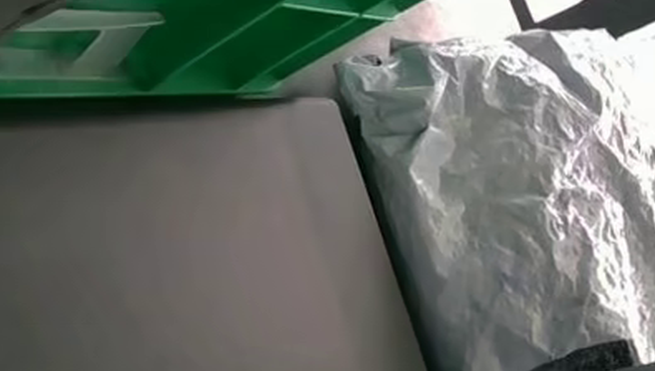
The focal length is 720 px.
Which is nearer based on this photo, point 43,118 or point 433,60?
point 43,118

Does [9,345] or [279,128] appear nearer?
[9,345]

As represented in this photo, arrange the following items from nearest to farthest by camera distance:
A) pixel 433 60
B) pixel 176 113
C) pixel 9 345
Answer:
pixel 9 345
pixel 176 113
pixel 433 60

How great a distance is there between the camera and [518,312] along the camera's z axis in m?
0.35

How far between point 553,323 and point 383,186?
10.8 cm

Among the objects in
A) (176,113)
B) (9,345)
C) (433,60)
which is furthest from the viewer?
(433,60)

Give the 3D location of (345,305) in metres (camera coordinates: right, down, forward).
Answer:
(0.009, 0.048, 0.299)

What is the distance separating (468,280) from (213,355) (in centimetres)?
15.1

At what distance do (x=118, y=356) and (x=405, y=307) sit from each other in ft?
0.55

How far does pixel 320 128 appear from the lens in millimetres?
329

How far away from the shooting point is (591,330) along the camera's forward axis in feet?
1.16

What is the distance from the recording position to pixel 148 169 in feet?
0.79

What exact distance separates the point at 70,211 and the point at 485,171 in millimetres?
228

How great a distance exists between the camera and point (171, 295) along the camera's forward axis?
0.23 metres

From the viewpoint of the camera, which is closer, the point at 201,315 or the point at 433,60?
the point at 201,315

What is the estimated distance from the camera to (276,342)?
0.858 feet

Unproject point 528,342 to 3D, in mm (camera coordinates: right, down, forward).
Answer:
(98, 76, 345)

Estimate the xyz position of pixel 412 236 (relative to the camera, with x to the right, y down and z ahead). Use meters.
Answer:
(0.042, 0.024, 0.349)

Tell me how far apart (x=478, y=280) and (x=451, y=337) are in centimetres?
3.0

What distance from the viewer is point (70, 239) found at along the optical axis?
0.21 meters

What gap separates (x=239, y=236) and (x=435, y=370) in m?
0.13

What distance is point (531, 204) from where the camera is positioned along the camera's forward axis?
370mm

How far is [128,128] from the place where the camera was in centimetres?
24.1
